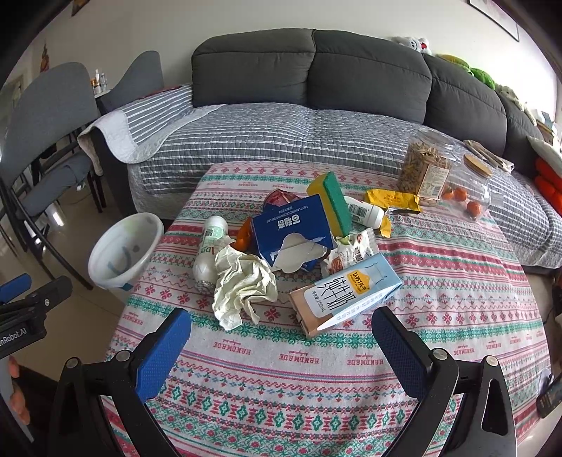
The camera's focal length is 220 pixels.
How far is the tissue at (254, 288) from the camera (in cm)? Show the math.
Actual span ≈ 6.6 cm
Opposite edges: (216, 287), (277, 290)
Span in the image = √((277 − 216)² + (290 − 287)²) = 61 px
Depth = focal length × actual span / span in the image = 220 × 6.6 / 61 = 23.8 cm
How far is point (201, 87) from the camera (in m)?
0.755
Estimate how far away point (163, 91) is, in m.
0.631
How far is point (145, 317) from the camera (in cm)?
22.4
